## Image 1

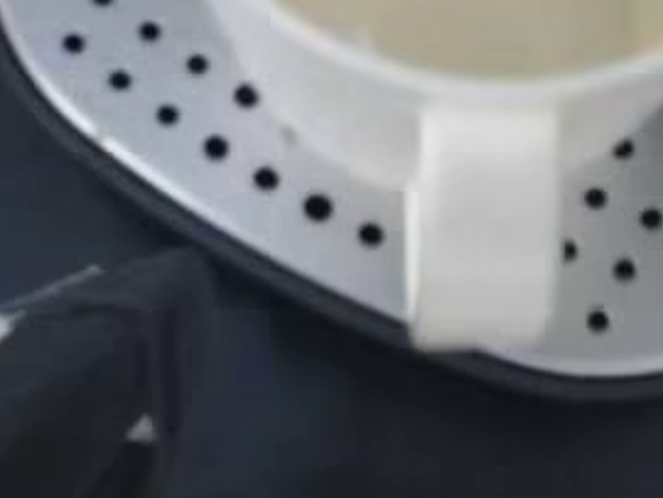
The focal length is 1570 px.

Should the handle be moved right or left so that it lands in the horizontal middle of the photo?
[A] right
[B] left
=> [B]
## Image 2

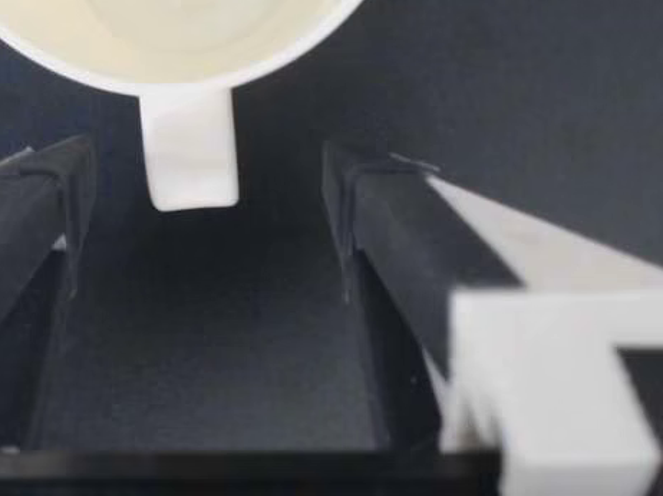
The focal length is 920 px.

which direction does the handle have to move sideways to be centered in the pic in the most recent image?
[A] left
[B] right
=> [B]
